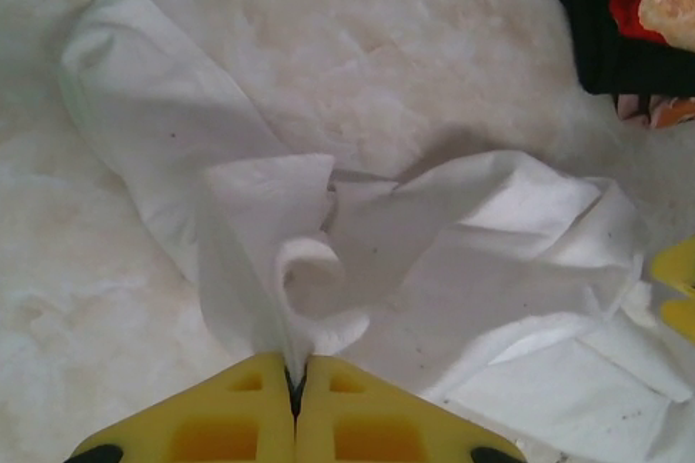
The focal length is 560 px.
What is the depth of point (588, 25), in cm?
51.5
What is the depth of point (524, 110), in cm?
48.4
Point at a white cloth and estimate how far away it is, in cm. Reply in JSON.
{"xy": [443, 247], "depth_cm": 35.1}
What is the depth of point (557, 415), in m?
0.386
